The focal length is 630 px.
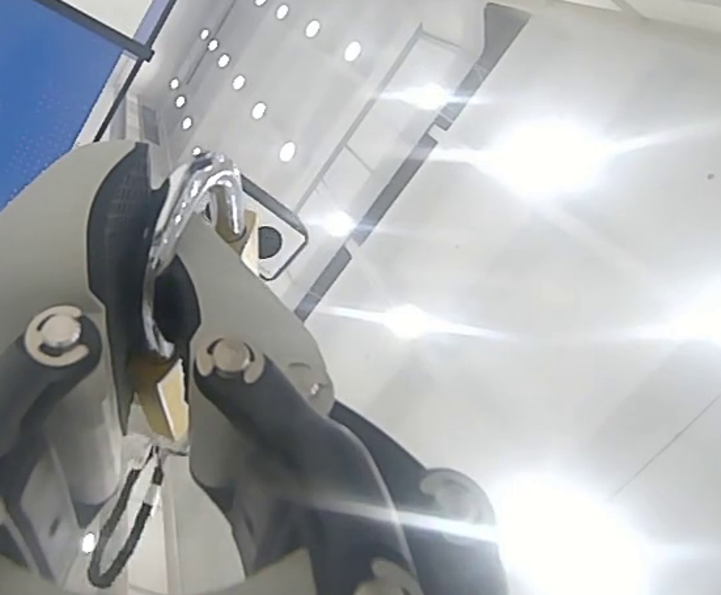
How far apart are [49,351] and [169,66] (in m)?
7.62

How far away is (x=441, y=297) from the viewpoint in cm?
547.4

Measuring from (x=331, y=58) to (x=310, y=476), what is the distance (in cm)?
658.2

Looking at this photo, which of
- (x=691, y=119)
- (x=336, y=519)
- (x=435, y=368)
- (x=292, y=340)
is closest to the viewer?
(x=336, y=519)

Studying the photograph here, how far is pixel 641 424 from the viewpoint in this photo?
508.6cm

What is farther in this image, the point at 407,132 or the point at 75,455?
the point at 407,132

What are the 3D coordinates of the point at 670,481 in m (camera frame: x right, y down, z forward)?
(2.069, 1.239, 5.169)

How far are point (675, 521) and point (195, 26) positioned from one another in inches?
246.96

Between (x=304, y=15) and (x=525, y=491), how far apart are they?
15.667 feet

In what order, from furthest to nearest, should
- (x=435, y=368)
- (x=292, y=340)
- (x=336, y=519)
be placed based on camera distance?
(x=435, y=368) > (x=292, y=340) > (x=336, y=519)

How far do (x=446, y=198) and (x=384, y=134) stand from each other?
32.49 inches

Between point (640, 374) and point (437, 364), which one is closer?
point (640, 374)

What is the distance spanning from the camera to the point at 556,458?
16.628 feet

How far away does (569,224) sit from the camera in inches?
200.34

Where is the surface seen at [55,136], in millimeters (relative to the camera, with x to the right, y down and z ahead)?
(-1489, -791, 2838)

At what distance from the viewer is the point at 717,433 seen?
5.07m

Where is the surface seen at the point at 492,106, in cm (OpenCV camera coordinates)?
(108.4, -157.9, 550.0)

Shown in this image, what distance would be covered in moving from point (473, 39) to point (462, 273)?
1987 millimetres

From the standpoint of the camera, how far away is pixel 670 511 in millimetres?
5220

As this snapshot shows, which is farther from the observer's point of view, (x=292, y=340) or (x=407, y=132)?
(x=407, y=132)

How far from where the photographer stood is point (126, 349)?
110mm

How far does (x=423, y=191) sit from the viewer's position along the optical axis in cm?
568.3

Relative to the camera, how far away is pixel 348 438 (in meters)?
0.09
